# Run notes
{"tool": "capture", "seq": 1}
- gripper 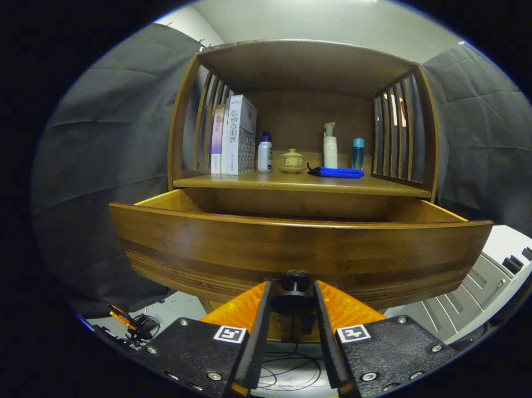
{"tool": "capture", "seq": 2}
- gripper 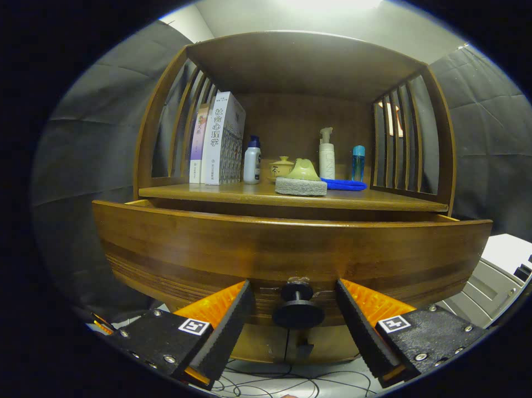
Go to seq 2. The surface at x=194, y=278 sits 0.155 metres from the camera.
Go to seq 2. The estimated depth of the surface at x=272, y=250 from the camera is 0.139 metres.
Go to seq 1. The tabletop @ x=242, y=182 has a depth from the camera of 0.328 metres.
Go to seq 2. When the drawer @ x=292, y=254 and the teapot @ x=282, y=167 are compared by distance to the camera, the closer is the drawer.
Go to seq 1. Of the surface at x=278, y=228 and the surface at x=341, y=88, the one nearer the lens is the surface at x=278, y=228.
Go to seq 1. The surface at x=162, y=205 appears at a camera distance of 0.289 metres.
